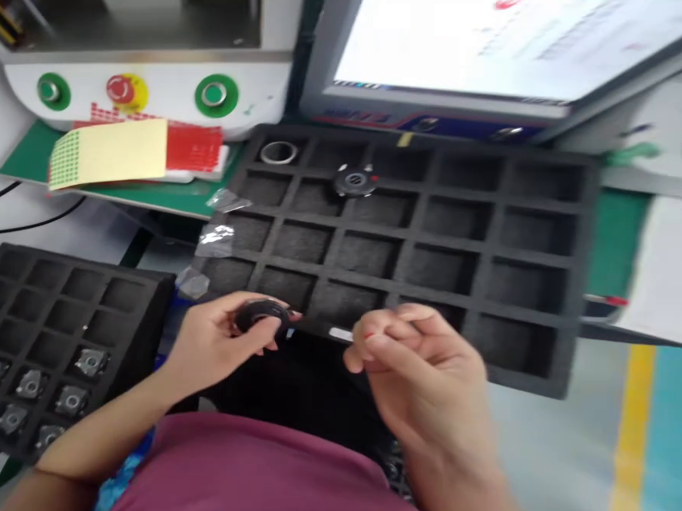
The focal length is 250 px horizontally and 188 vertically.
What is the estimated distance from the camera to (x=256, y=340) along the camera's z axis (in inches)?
6.83

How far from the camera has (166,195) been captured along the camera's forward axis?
11.78 inches

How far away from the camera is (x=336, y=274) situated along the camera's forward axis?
0.283 meters

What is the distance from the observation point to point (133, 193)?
0.912ft

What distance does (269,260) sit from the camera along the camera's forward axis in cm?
26.3

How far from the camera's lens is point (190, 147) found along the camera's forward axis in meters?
0.276

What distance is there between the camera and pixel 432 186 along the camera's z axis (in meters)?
0.331

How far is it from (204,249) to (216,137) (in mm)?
204

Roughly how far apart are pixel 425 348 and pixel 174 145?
0.385 m

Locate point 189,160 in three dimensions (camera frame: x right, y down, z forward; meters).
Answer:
(-0.180, -0.167, 0.273)

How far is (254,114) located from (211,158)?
89 millimetres

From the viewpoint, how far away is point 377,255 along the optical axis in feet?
1.042

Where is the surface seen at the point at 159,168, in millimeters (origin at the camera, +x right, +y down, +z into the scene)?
(-220, -157, 261)

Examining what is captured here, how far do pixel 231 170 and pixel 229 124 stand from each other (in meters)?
0.082

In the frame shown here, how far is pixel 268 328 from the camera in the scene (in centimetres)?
18.4

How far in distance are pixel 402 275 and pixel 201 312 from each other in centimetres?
20.6

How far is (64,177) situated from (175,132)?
7.49 inches

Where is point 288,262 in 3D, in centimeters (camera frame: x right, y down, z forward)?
(-5.1, 0.9, 26.8)
